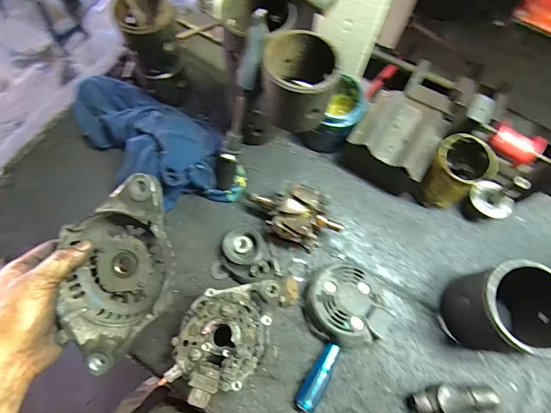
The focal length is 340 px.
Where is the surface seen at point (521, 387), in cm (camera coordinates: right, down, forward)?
(34.7, 25.6, 47.9)

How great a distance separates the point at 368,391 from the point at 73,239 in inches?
16.48

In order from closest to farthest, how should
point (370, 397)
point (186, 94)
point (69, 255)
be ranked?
point (69, 255) < point (370, 397) < point (186, 94)

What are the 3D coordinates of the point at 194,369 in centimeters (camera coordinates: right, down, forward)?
(-9.2, 18.6, 38.6)

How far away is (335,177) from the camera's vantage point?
0.588 m

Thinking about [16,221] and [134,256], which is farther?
[16,221]

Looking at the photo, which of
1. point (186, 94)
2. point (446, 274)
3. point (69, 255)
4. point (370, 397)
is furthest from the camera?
point (186, 94)

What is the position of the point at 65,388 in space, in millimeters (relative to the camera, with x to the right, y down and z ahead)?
(-692, 598, 1116)

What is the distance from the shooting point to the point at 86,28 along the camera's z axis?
2.025 meters

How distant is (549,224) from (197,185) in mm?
593

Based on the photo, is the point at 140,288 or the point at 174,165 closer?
the point at 140,288

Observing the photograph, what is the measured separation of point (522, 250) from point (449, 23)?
69.17 inches

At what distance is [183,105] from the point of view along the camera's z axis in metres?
0.627

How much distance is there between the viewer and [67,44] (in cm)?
200.5

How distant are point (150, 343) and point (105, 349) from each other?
173mm

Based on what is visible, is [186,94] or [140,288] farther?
[186,94]

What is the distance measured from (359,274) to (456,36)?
6.370ft

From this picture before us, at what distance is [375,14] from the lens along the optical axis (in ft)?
2.113

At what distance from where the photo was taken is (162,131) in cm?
50.1

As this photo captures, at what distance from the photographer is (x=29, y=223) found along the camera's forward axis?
1.911 feet

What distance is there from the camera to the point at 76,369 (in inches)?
44.69

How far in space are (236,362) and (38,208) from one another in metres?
0.446

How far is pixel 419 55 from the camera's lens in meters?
1.041
